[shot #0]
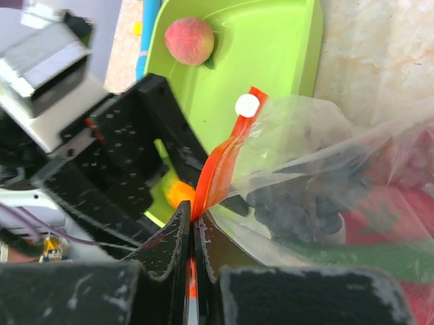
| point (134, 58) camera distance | 656 mm. |
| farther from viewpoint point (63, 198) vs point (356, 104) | Point (356, 104). |
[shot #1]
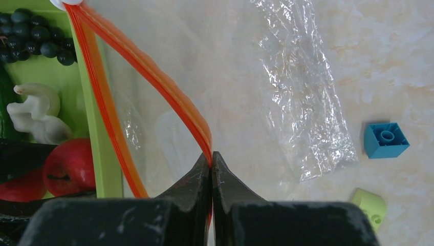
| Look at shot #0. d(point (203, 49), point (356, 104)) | 235 mm. |
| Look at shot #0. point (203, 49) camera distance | 446 mm. |
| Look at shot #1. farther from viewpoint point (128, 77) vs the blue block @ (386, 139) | Point (128, 77). |
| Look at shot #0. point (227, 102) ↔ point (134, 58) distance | 320 mm. |
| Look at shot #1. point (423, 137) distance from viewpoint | 265 mm. |
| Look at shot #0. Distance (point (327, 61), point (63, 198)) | 327 mm. |
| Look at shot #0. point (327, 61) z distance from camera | 358 mm. |
